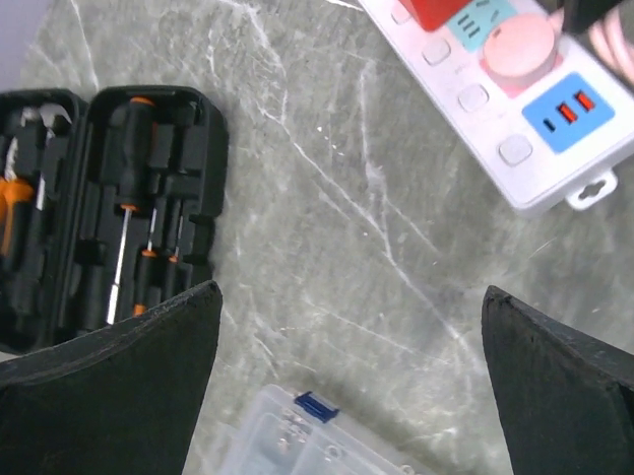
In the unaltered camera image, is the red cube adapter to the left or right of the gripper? Right.
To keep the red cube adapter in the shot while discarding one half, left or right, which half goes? Left.
